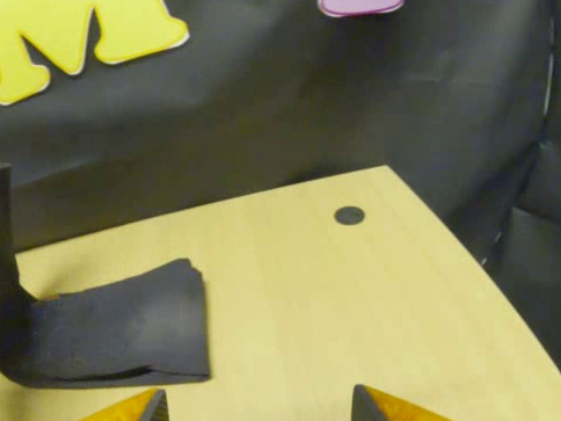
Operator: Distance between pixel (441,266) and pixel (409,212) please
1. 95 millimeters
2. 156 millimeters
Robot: 2
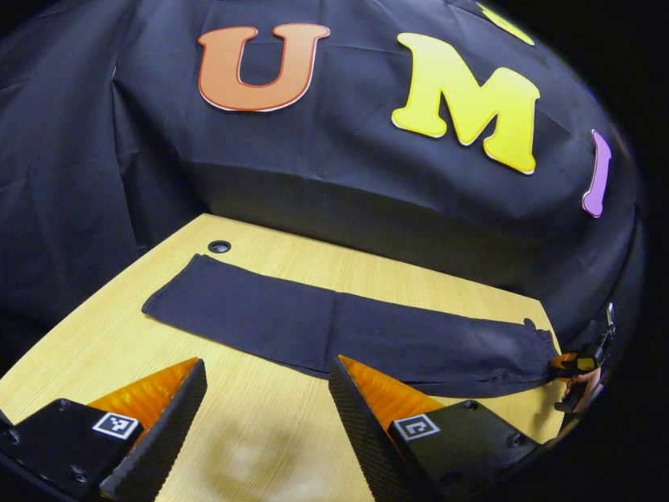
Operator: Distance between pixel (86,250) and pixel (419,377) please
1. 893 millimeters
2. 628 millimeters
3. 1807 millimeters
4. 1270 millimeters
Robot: 1
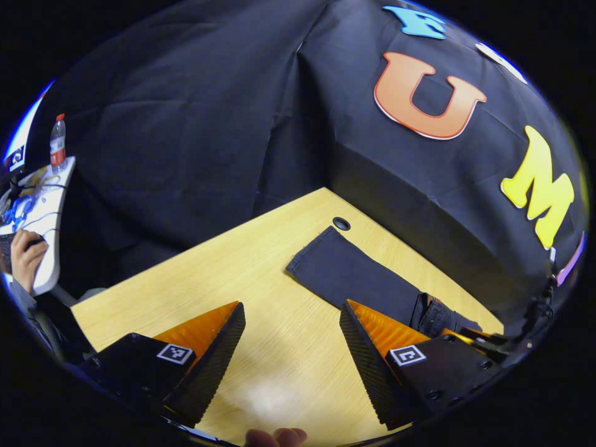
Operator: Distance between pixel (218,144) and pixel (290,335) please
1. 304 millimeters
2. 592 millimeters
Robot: 2
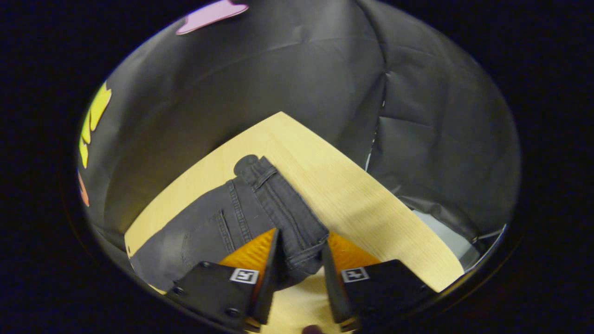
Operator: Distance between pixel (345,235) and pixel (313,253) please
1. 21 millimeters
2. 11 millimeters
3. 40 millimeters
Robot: 3
